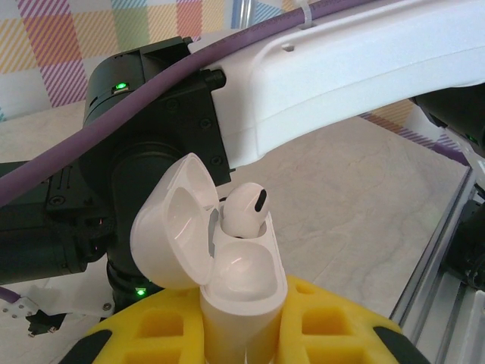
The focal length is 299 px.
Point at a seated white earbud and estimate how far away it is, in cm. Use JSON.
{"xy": [244, 213], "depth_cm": 9.4}
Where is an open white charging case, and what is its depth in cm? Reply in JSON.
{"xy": [243, 281], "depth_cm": 7.4}
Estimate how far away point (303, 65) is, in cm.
13.4
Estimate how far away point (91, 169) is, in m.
0.128
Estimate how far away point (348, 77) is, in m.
0.147
